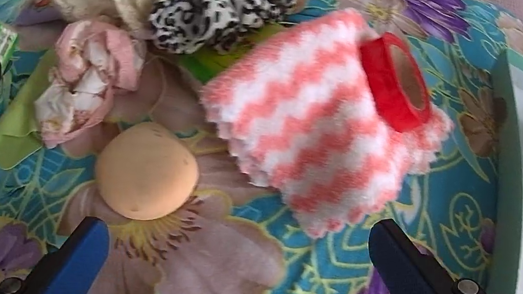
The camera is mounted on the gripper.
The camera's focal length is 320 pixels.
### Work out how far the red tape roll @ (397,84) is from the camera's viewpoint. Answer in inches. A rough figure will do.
Approximately 5 in.

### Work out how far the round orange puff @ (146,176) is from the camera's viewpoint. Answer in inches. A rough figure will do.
Approximately 6 in.

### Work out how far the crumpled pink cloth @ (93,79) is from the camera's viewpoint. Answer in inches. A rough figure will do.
Approximately 6 in.

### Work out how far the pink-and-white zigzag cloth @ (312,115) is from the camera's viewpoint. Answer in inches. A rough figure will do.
Approximately 5 in.

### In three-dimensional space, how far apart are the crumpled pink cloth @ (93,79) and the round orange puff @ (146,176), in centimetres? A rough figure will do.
I get 6 cm.

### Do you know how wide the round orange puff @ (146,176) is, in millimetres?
It measures about 49 mm.

